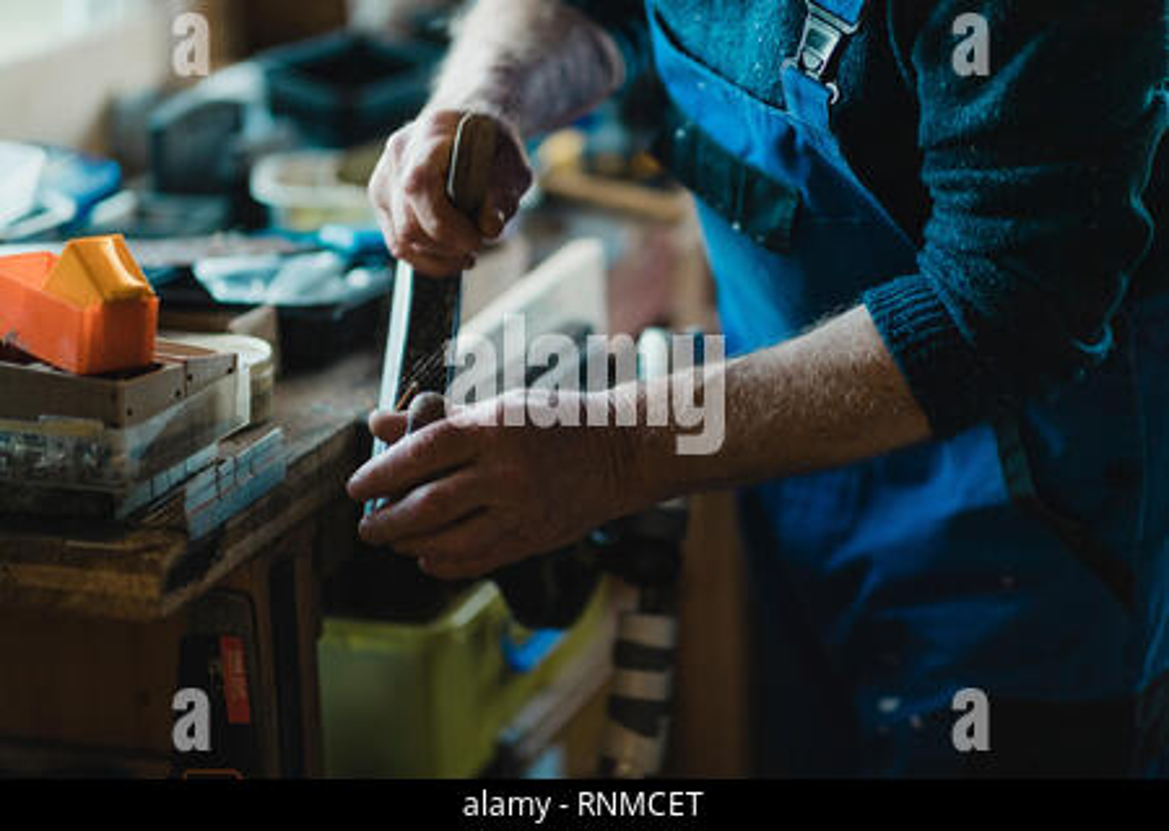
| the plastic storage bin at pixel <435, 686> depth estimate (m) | 1.36 |
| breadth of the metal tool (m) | 0.04 |
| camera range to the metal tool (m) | 1.23 |
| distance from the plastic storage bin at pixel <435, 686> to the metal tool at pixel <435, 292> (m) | 0.28 |
